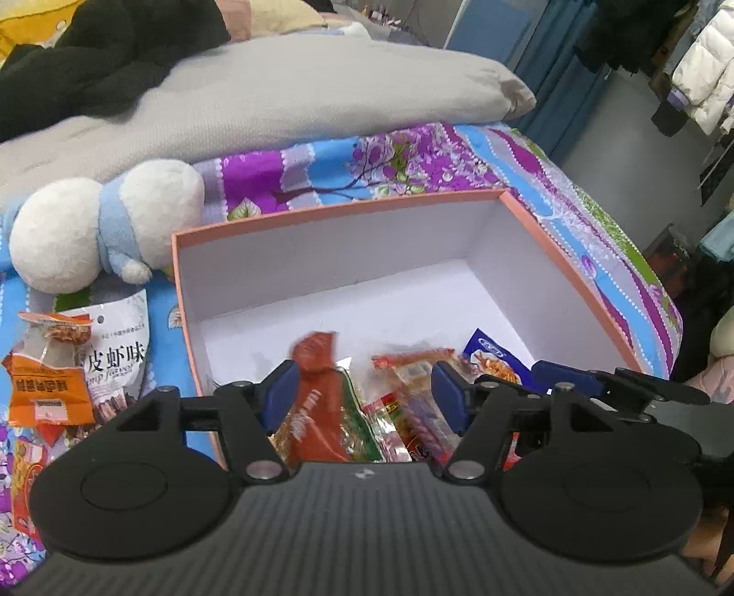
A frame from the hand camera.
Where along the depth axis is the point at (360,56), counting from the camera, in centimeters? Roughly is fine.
63 cm.
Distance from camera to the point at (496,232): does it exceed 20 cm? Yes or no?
Yes.
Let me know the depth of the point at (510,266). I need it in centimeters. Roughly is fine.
37 cm.
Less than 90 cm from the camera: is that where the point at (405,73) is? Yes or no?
Yes.
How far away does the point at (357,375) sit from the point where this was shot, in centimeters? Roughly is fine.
30 cm.
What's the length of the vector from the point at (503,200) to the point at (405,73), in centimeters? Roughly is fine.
46 cm.
